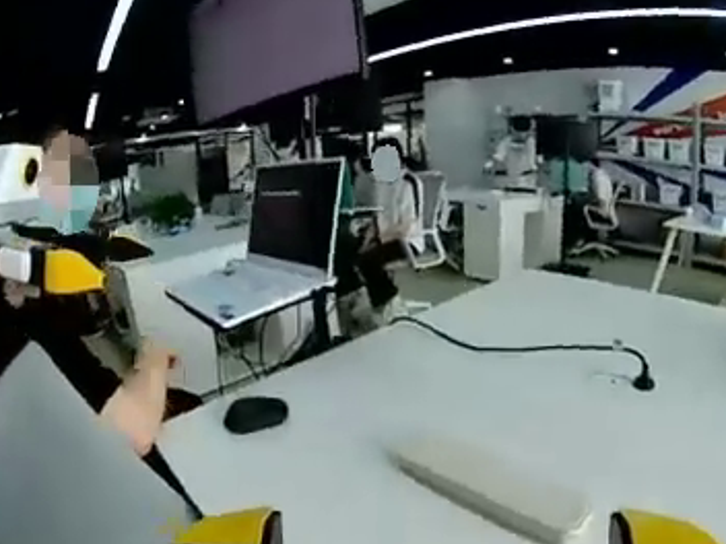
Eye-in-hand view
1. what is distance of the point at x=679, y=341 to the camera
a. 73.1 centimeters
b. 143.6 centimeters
a. 73.1 centimeters
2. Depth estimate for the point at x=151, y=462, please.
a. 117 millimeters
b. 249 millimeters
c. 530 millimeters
c. 530 millimeters
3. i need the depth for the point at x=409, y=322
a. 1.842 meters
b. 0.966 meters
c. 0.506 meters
b. 0.966 meters
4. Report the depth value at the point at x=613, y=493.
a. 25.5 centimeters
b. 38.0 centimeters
b. 38.0 centimeters
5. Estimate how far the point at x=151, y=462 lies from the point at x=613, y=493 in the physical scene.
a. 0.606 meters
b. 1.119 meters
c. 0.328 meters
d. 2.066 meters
a. 0.606 meters
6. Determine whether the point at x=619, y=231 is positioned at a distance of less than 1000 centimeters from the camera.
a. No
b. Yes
b. Yes
